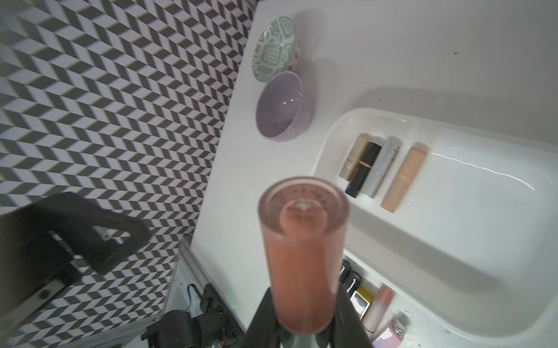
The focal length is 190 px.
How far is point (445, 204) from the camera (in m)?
0.23
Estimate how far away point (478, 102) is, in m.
0.23
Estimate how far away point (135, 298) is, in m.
0.61
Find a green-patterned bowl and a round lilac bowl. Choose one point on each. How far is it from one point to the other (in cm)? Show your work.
Green-patterned bowl: at (276, 52), depth: about 41.9 cm
Round lilac bowl: at (283, 110), depth: about 40.2 cm
Gap across the image: about 12.4 cm
Depth gap = 41.9 - 40.2 = 1.7 cm
Straight-line distance = sqrt(gap across the image^2 + depth gap^2) = sqrt(12.4^2 + 1.7^2) = 12.5 cm
